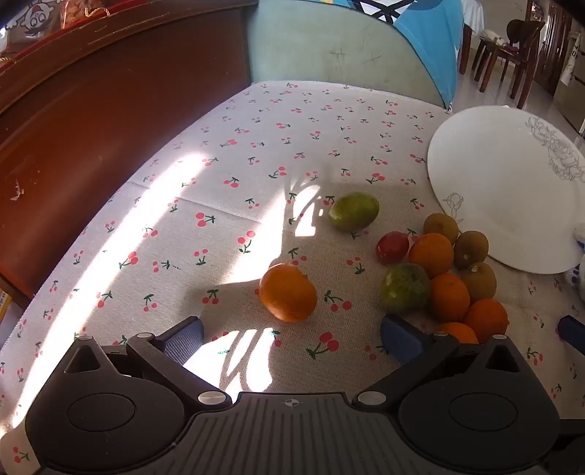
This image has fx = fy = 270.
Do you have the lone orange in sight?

Yep

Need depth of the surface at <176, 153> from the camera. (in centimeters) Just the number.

25.4

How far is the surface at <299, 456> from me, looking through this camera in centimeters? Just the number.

4.3

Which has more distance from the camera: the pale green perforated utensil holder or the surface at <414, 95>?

No pale green perforated utensil holder in this image

